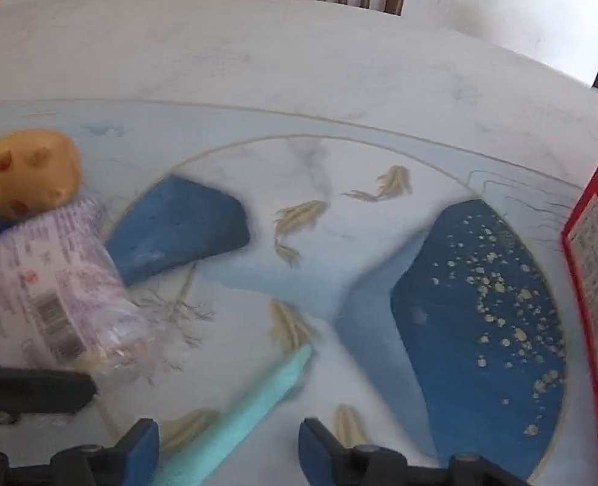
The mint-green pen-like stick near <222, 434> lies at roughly 0.153 metres from the camera.
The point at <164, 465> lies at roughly 0.143 metres from the camera.
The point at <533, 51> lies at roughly 1.049 metres from the camera.
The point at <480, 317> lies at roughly 0.211 metres from the camera.
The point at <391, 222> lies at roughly 0.248 metres from the camera.
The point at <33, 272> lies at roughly 0.147 metres from the camera.
